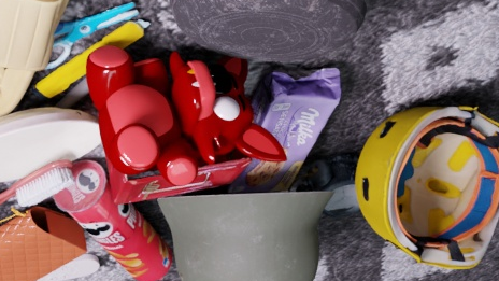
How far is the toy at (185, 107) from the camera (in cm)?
106.2
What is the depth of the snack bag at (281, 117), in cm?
122.3
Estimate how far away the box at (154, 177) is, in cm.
117.7
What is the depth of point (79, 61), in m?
1.075
